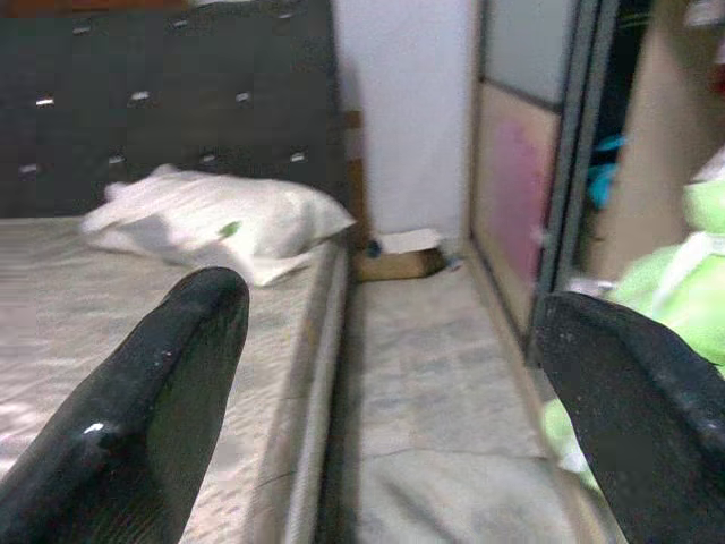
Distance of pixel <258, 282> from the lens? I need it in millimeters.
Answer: 945 mm
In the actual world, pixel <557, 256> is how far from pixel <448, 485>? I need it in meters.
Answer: 0.542 m
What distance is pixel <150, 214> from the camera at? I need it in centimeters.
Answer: 105.4 cm
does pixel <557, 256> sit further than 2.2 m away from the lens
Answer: no
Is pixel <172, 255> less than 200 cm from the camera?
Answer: yes
